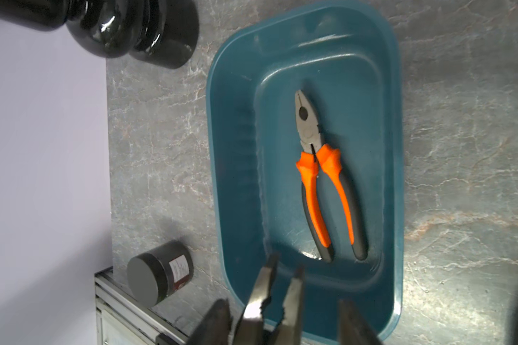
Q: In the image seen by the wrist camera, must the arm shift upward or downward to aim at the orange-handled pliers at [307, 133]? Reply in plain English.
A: Move the hand up.
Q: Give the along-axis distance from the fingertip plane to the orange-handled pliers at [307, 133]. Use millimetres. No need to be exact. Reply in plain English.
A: 165 millimetres forward.
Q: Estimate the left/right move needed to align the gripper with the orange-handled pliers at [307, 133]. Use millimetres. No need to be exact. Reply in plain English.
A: 24 millimetres to the right to line up with the orange-handled pliers at [307, 133].
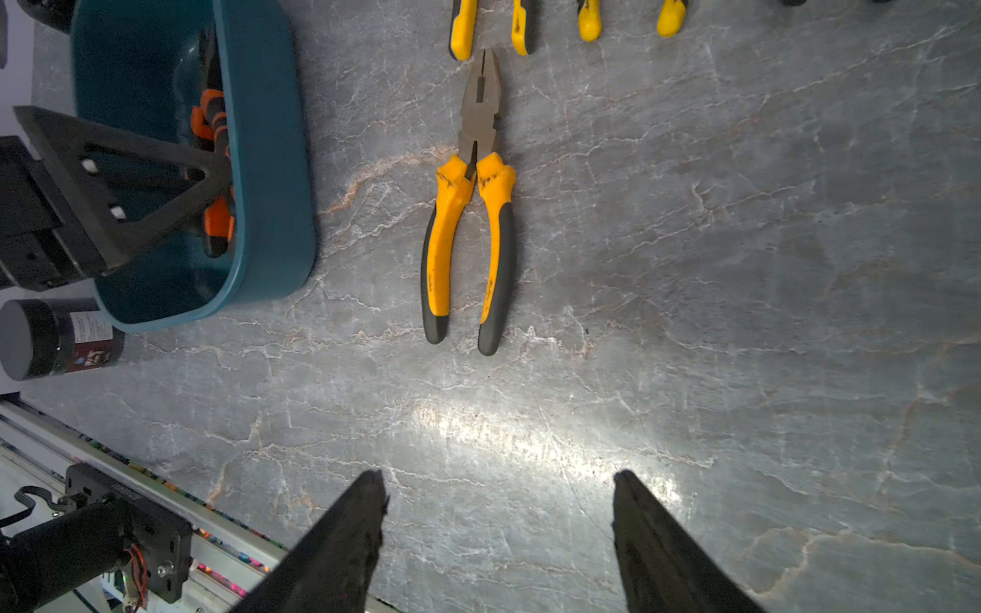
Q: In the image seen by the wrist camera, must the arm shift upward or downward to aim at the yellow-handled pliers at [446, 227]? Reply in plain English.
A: Move the hand up.
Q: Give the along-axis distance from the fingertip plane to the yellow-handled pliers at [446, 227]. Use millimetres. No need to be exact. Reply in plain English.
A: 145 millimetres forward.
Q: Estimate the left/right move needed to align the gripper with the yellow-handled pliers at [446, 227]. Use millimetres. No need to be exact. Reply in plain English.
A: 30 millimetres to the left to line up with the yellow-handled pliers at [446, 227].
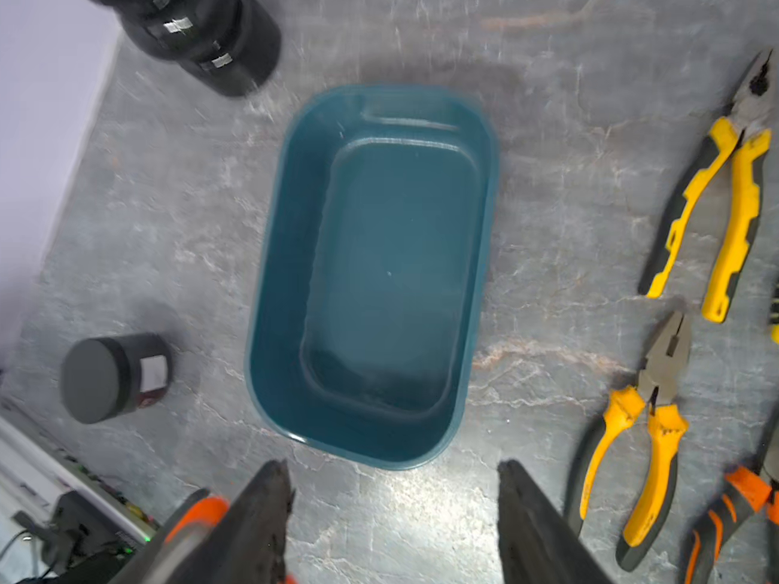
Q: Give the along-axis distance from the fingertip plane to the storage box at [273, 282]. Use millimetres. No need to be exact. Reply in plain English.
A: 210 millimetres forward.
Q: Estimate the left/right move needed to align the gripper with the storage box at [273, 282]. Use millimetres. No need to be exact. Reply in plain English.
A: 90 millimetres to the left to line up with the storage box at [273, 282].
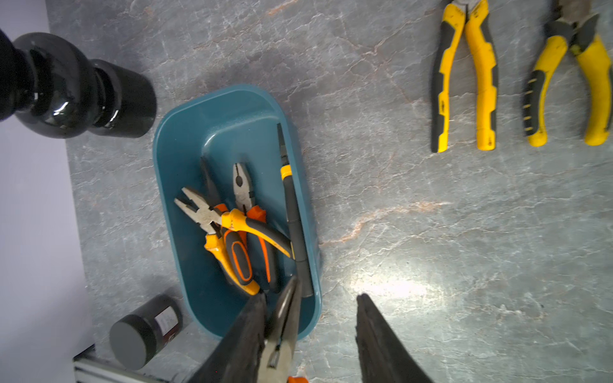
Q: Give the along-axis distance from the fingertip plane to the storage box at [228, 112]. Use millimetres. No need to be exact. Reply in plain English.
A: 200 millimetres forward.
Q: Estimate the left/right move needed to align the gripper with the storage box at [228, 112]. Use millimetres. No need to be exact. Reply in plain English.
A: 96 millimetres to the left to line up with the storage box at [228, 112].
